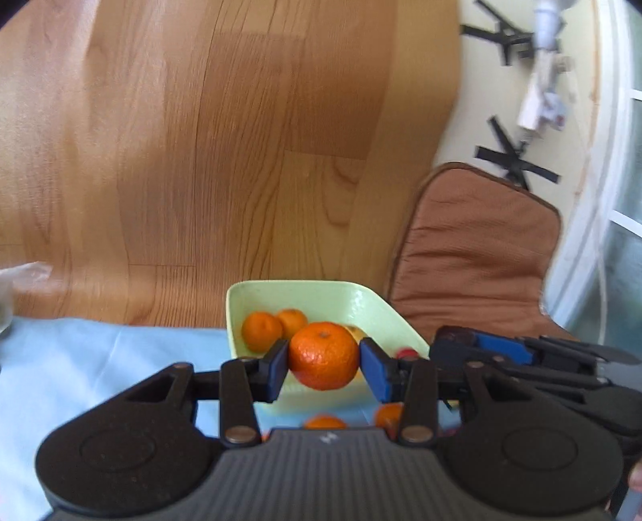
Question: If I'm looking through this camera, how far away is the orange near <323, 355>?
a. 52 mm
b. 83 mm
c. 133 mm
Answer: c

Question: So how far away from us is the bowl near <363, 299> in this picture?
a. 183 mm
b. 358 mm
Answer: b

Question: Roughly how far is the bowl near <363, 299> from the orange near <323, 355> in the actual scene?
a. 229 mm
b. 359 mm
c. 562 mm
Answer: a

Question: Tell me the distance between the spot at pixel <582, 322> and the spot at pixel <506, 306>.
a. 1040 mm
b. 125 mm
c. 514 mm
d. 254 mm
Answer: d

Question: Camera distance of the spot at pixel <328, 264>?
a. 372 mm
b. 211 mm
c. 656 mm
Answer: a

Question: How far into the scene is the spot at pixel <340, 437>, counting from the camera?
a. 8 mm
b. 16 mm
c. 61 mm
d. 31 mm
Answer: c

